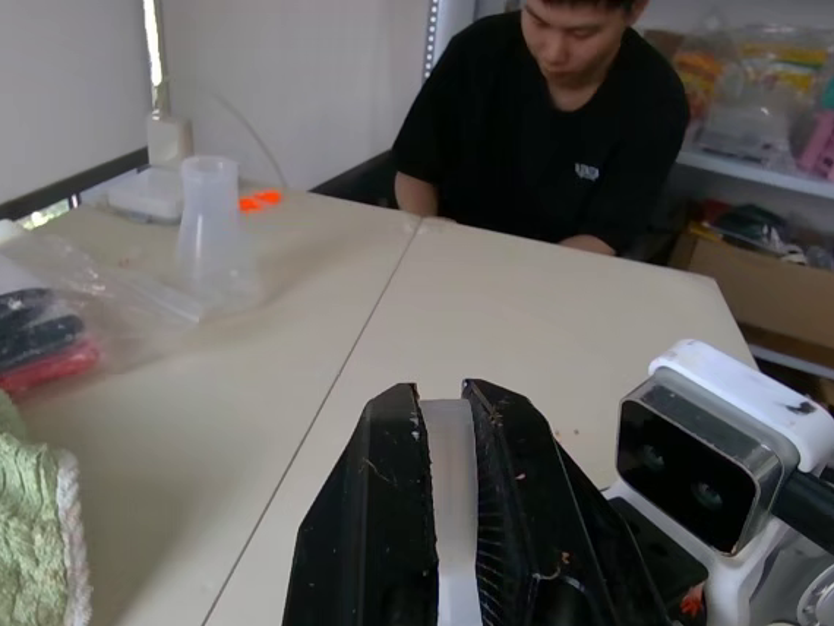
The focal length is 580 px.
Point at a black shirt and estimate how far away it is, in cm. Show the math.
Position in the image: (547, 126)
Edge pixels: (417, 100), (676, 153)
Size in the image = √((676 - 417)² + (153 - 100)²) = 264 px
True size ≈ 44.5 cm
Distance from the camera = focal length × true size / size in the image = 580 × 44.5 / 264 = 97.8 cm
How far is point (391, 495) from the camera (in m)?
0.067
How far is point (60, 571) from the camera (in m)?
0.273
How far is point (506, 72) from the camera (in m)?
0.940
